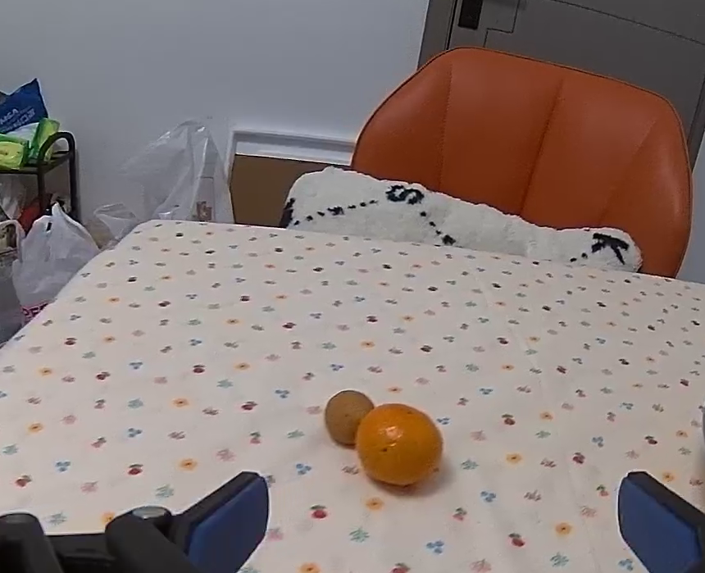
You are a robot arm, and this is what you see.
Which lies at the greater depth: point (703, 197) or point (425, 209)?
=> point (703, 197)
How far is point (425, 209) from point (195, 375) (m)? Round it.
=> approximately 0.5 metres
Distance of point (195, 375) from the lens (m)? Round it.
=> approximately 0.3 metres
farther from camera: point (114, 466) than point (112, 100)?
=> no
